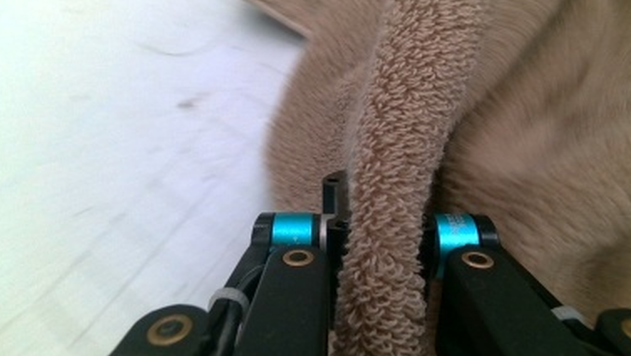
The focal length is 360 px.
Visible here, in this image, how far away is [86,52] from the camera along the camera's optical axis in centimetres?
20.4

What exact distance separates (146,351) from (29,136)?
17.6 cm

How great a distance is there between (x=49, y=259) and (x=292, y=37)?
15.0cm

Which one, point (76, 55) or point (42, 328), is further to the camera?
point (76, 55)

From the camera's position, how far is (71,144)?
0.175 m

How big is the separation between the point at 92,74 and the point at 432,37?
0.600ft

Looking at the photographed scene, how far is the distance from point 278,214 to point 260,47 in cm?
13.0

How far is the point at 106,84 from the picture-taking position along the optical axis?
191 millimetres

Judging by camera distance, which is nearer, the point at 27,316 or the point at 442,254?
the point at 442,254

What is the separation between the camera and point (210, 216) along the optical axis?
0.494 ft

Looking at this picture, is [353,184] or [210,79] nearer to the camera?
[353,184]

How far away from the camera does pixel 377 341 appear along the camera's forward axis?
77 mm

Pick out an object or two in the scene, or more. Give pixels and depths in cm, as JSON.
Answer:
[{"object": "towel", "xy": [394, 109], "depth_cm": 8.4}]

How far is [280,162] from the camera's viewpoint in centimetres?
15.3

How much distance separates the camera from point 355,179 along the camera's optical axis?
8.5 cm

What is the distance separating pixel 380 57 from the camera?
8.7cm

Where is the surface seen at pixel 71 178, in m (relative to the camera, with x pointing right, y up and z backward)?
(-0.109, 0.000, -0.166)

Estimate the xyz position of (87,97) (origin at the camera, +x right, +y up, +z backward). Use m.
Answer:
(-0.115, 0.041, -0.188)
